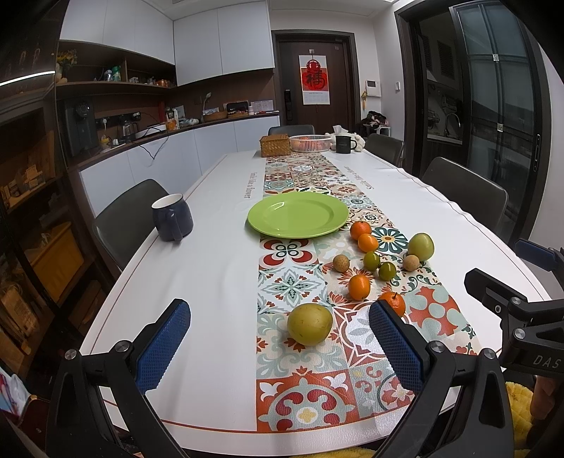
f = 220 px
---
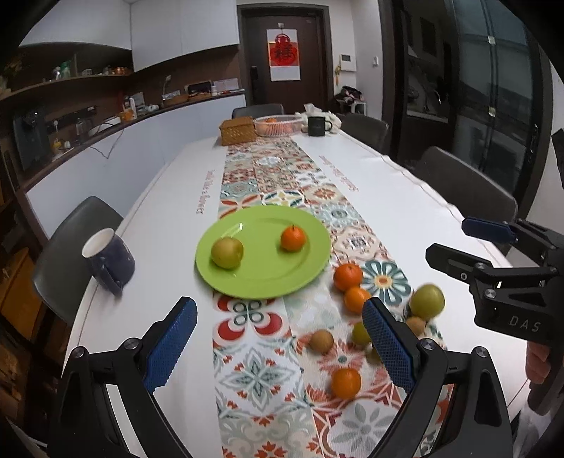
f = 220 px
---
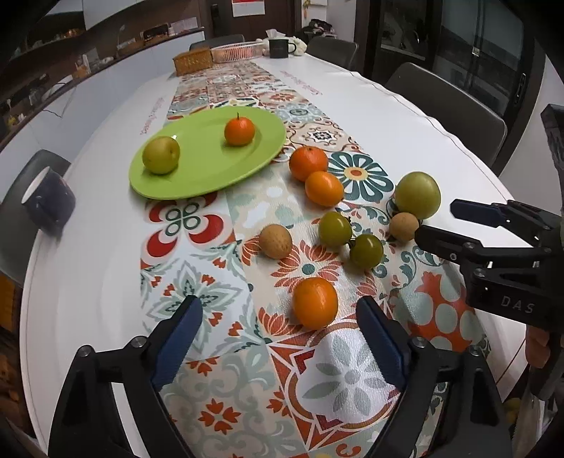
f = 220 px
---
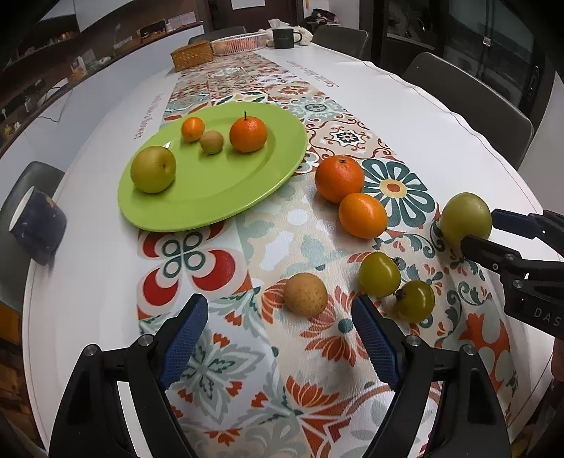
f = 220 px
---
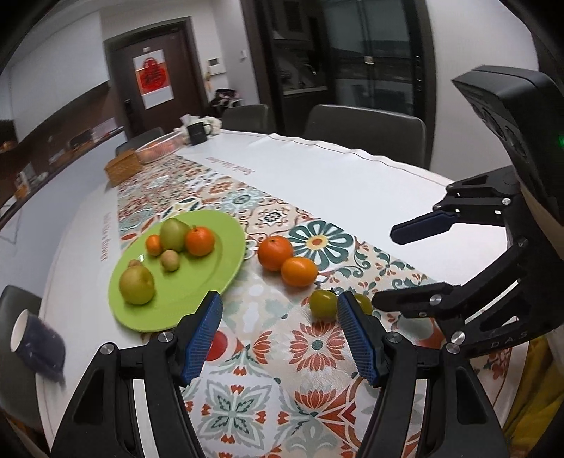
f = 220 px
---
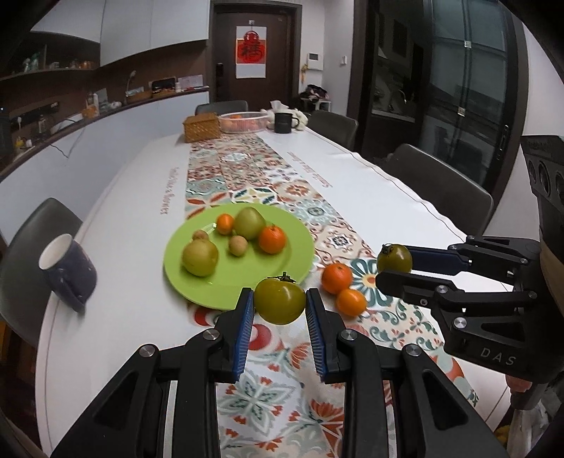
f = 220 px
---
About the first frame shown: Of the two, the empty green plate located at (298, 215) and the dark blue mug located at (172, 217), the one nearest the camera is the dark blue mug.
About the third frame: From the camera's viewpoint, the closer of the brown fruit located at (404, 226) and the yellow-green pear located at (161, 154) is the brown fruit.
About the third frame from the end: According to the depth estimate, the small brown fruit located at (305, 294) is 11.9 centimetres from the camera.
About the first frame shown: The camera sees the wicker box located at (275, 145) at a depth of 107.6 centimetres.
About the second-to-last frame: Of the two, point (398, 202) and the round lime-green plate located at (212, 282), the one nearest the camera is the round lime-green plate located at (212, 282).
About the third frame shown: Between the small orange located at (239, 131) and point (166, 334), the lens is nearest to point (166, 334).
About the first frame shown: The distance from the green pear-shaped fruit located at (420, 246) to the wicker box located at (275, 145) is 96.2 centimetres.
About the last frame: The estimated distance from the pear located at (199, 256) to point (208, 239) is 7.0 centimetres.
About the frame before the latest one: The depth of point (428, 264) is 21.8 centimetres.
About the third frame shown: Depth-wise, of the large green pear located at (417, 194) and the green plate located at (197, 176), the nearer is the large green pear.
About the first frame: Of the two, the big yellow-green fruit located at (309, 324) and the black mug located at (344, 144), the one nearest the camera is the big yellow-green fruit.
